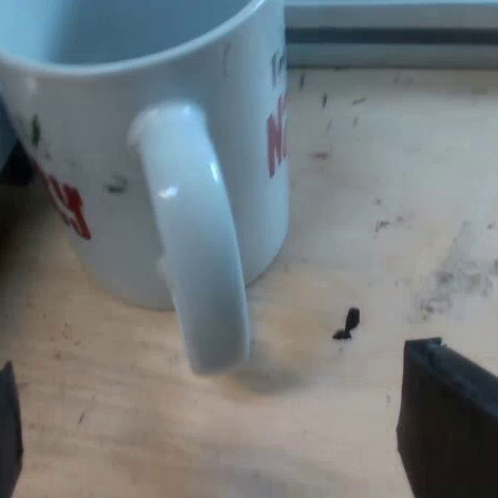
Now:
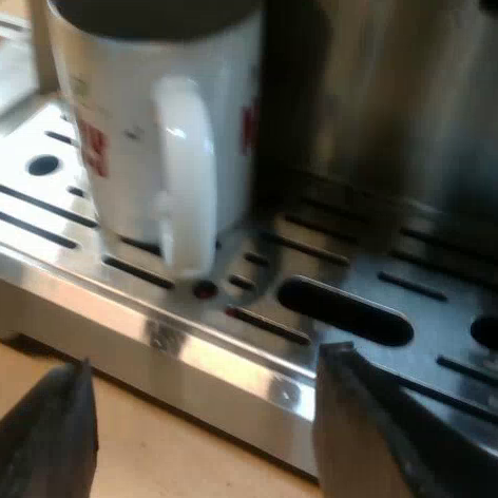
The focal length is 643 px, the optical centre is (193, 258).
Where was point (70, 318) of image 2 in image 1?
out of view
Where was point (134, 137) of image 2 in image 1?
moved
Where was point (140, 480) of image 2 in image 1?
out of view
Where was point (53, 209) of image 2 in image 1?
out of view
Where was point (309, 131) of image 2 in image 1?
out of view
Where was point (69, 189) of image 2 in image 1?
out of view
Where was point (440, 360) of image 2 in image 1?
out of view
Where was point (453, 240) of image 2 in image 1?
out of view
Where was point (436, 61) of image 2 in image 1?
out of view
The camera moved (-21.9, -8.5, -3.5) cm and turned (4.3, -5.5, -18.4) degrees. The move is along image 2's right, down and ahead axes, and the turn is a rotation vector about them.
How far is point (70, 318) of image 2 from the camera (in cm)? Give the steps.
In image 1: out of view, so can't triangulate
Estimated depth ≈ 27.7 cm
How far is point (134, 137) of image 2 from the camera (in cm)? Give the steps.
In image 1: it moved, so can't triangulate
Estimated depth ≈ 24.9 cm
